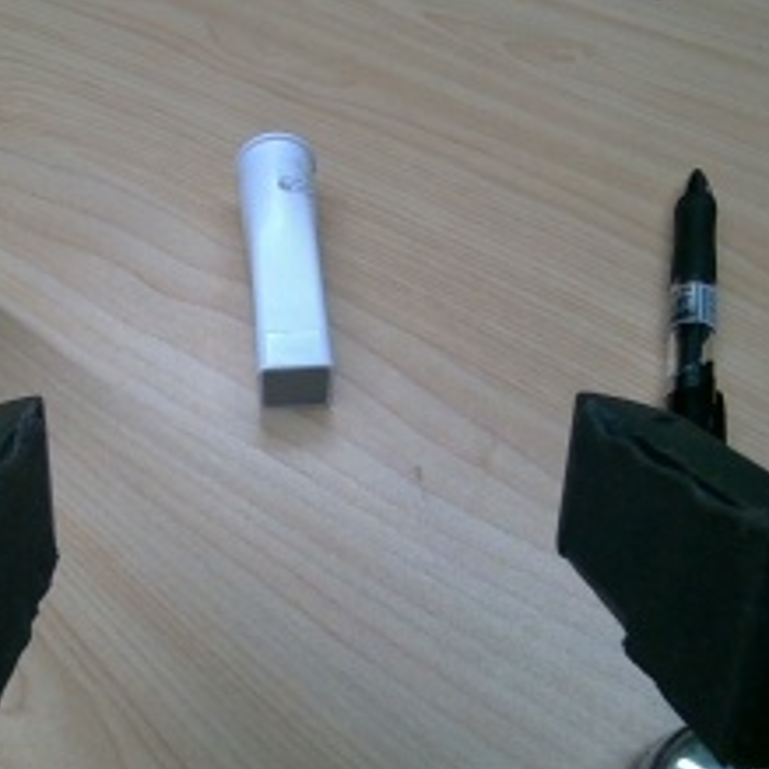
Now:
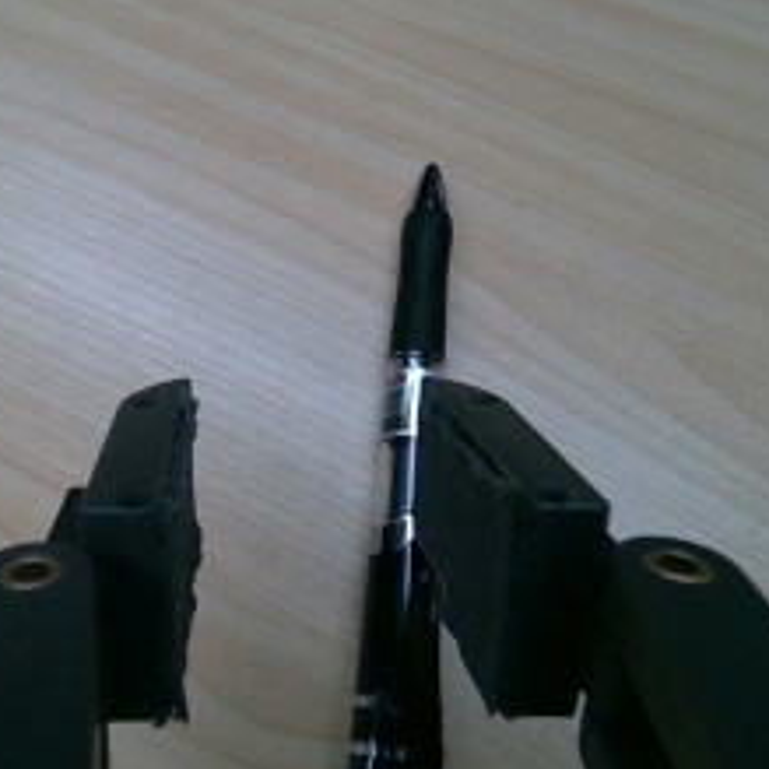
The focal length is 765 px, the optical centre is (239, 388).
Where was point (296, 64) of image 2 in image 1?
[581, 106]
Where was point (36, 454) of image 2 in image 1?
[405, 317]
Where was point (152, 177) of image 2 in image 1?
[478, 163]
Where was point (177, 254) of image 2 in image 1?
[500, 211]
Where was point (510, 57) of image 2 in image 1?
[750, 115]
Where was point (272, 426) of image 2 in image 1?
[579, 319]
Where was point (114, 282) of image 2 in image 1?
[454, 222]
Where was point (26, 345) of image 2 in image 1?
[392, 252]
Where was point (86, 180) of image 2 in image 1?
[428, 161]
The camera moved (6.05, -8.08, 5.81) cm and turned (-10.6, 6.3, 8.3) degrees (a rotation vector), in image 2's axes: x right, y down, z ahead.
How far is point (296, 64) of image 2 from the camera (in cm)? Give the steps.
Match in image 1: (581, 106)
Lens distortion: small
Without the rotation = (581, 106) rotated by (10.6, -6.3, -8.3) degrees = (455, -97)
Disparity in y = -97 - 64 = -161 px
Pixels from centre = -97 - 388 = -485 px
Depth = (focal length · move down - pixels from centre · move ahead) / disparity = (765 · (-8.08) - (-485) · 5.81) / (-161) = (-6181.2 - (-2817.85)) / (-161) = -3363.35 / (-161) = 20.9 cm
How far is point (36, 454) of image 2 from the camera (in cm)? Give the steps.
Match in image 1: (405, 317)
Lens distortion: small
Without the rotation = (405, 317) rotated by (10.6, -6.3, -8.3) degrees = (301, 155)
Disparity in y = 155 - 454 = -299 px
Pixels from centre = 155 - 388 = -233 px
Depth = (focal length · move down - pixels from centre · move ahead) / disparity = (765 · (-8.08) - (-233) · 5.81) / (-299) = (-6181.2 - (-1353.73)) / (-299) = -4827.47 / (-299) = 16.1 cm
